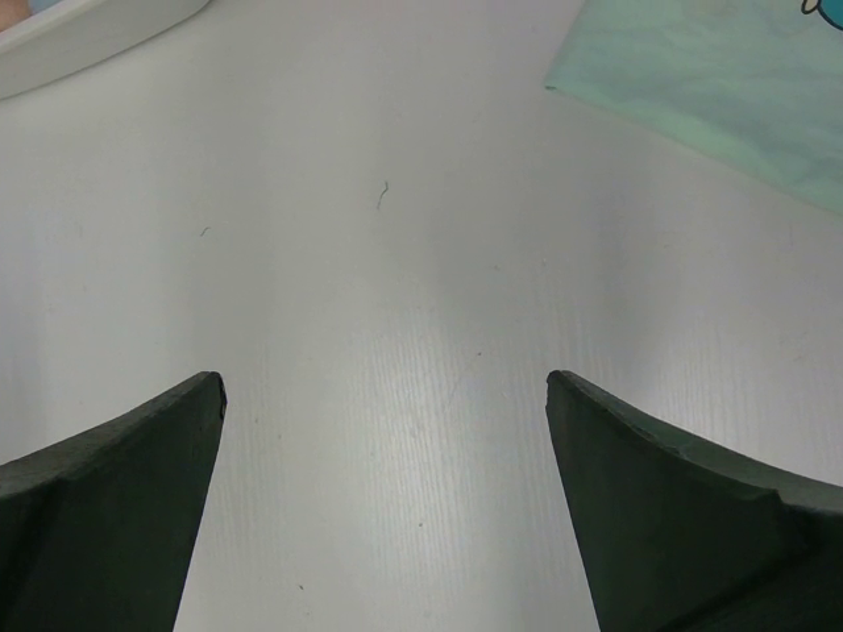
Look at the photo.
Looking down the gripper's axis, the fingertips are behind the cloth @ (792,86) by 16.8 cm.
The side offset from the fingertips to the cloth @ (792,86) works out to 18.9 cm right.
